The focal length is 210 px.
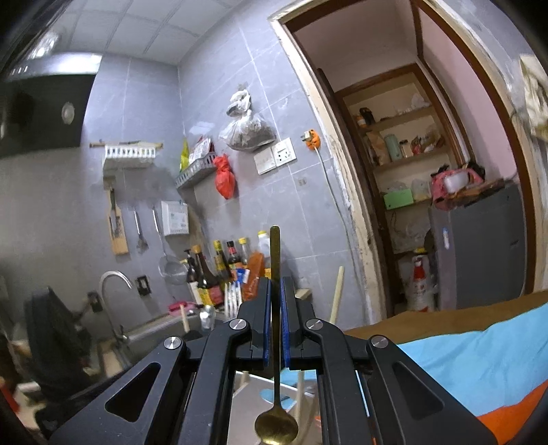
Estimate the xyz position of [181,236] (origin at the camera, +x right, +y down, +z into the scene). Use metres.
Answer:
(-0.434, 0.039, 0.950)

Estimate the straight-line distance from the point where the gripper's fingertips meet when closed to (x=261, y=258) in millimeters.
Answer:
601

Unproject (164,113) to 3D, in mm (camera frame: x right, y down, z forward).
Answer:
(-628, -677, 981)

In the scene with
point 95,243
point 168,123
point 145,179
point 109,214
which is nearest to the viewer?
point 95,243

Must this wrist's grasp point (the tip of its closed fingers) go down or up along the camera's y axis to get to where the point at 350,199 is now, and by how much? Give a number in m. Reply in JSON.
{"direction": "up", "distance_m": 0.128}

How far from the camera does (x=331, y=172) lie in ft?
2.122

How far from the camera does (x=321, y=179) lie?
2.199 ft

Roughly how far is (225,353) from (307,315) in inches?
1.62

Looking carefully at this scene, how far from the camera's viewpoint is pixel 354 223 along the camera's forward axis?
0.639 metres

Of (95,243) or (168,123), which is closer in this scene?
(95,243)

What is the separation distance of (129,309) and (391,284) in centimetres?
194.3

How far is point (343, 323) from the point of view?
68.7cm

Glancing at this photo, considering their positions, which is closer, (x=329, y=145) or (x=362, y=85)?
(x=329, y=145)

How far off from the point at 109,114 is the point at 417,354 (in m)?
1.383

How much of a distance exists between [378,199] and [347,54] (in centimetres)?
143.2

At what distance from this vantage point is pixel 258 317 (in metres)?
0.086

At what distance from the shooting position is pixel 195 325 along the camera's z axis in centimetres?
74.6

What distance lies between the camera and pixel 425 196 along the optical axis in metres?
1.409

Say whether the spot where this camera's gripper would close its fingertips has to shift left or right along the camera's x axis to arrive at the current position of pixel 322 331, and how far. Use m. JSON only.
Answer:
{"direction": "right", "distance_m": 0.019}

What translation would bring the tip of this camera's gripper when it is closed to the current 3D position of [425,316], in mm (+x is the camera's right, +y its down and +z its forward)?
(289, 129, 164)

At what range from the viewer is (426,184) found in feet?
4.684

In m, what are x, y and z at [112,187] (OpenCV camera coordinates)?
(-0.700, -0.179, 0.716)

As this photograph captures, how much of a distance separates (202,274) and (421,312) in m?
0.741

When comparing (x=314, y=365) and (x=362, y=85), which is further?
(x=362, y=85)

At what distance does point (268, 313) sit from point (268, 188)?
0.728 metres

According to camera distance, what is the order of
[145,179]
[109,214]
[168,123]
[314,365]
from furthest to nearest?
1. [168,123]
2. [145,179]
3. [109,214]
4. [314,365]

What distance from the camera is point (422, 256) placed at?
1.324 metres
